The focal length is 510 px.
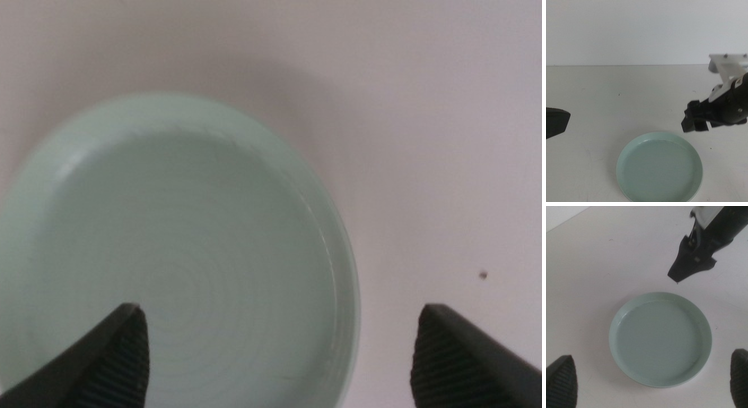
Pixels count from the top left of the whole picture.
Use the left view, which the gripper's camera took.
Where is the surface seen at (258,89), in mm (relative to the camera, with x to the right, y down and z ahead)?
(-6, -56, 250)

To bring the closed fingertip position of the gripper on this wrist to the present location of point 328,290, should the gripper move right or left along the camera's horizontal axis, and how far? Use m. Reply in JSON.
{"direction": "right", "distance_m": 0.023}

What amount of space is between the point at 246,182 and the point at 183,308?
0.223 ft

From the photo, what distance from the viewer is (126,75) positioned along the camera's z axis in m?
0.267

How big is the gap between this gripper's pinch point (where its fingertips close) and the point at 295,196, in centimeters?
12.4

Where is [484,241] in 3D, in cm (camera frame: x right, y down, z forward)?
(9.5, 1.7, 23.1)

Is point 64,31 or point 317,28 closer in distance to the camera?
point 317,28

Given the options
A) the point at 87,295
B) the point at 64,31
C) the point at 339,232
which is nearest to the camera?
the point at 339,232

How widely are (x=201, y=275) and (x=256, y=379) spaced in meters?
0.055

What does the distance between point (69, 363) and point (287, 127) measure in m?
0.177

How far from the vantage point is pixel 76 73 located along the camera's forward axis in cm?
27.3

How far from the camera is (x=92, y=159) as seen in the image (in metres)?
0.253

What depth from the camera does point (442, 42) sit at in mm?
243

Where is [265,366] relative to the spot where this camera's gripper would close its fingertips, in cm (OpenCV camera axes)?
(-0.5, 4.4, 11.8)

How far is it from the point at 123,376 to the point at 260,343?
0.473ft

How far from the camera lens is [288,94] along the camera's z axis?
24.9 centimetres

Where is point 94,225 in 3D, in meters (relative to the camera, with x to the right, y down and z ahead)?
(-0.089, 0.011, 0.254)

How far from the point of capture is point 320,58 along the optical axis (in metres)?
0.251

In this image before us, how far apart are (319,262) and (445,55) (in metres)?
0.113

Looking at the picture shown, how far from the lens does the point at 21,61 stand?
27.8cm

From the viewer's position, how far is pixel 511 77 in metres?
0.236

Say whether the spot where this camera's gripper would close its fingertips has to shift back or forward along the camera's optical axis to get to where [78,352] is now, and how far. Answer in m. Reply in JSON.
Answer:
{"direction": "back", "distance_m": 0.029}

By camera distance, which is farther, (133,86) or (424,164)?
(133,86)

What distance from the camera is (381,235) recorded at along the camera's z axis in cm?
24.2

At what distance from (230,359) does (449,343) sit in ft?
0.518

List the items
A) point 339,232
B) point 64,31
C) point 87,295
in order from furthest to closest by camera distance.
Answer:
point 64,31
point 87,295
point 339,232

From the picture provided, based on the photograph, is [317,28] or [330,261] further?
[317,28]
